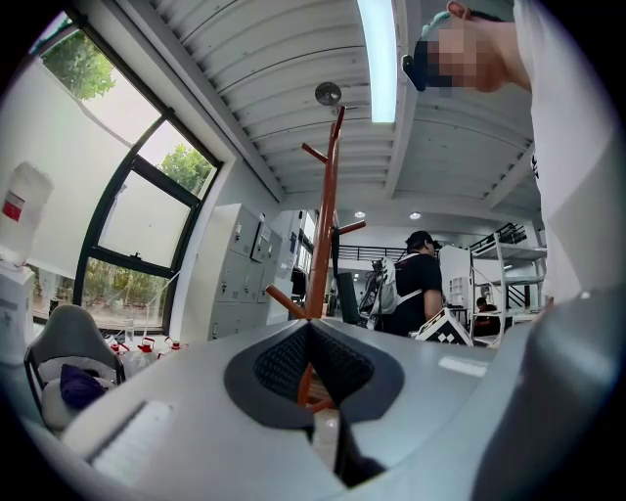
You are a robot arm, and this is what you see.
Q1. What's the range from the camera to pixel x=229, y=295, in m?
A1. 1.18

Q2. Estimate the camera's range to pixel x=218, y=167. In m, please.
A2. 1.59

Q3. How far off is pixel x=233, y=215 from whoever took this picture, in m?
A3. 1.23

Q4. Now find how far pixel x=248, y=263 is from pixel x=381, y=159. In m, please.
A4. 2.09

Q5. What's the camera depth reading for pixel x=381, y=159, in m?
A5. 1.69

Q6. How far away does pixel x=342, y=113 sit from the point where this was shot, in m?
A6. 0.33

Q7. Which of pixel x=359, y=182 or pixel x=248, y=263 is the shorter distance from the camera?
A7. pixel x=248, y=263

Q8. Distance of pixel x=342, y=113 relative to pixel x=229, y=295, in m?
A8. 1.43

